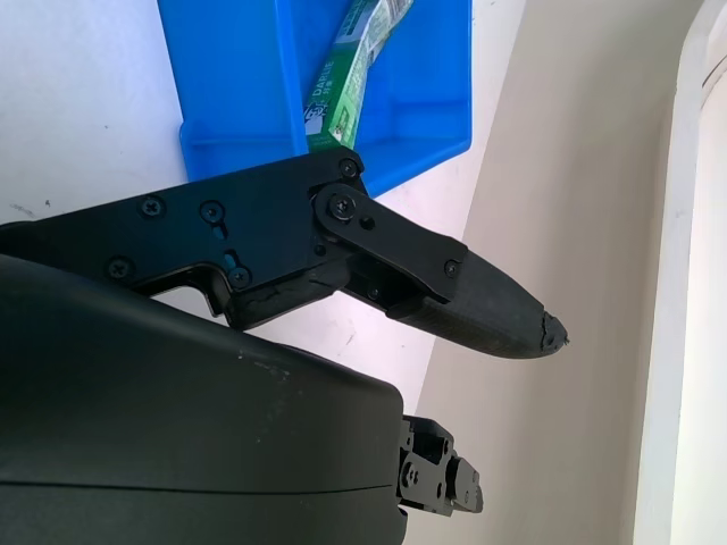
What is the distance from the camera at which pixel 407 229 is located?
0.088 meters

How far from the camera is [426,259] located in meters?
0.088

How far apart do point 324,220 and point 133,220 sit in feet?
0.098

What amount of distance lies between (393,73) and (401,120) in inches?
1.51

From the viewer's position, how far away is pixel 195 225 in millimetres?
71

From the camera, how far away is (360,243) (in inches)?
3.20

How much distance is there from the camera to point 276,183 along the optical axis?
0.255 feet

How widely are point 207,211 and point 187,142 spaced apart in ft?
0.503

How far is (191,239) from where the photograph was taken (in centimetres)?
7.0

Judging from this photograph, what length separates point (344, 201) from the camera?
8.1 centimetres

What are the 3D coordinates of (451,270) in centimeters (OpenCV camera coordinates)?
(1.6, -0.1, 9.2)

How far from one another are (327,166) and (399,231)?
0.72 inches

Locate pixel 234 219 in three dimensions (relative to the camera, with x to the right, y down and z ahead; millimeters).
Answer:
(-23, -9, 73)

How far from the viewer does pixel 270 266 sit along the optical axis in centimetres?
7.5

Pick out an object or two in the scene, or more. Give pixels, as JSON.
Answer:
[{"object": "tray", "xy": [226, 78]}, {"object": "box", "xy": [345, 67]}]
